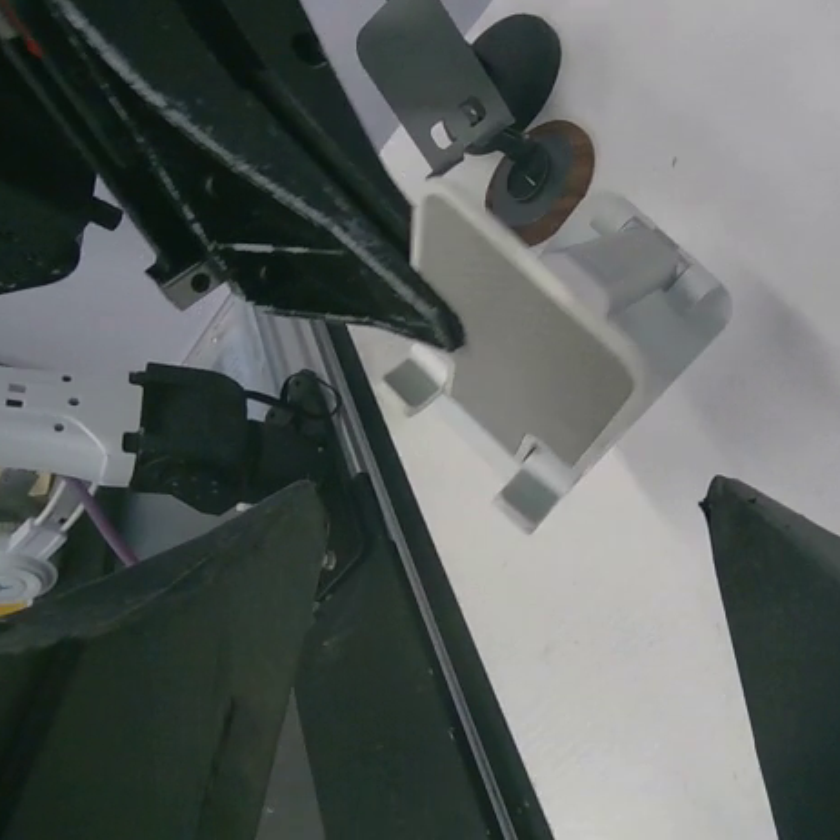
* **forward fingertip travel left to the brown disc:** 0.36 m
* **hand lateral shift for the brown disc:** Right: 0.03 m
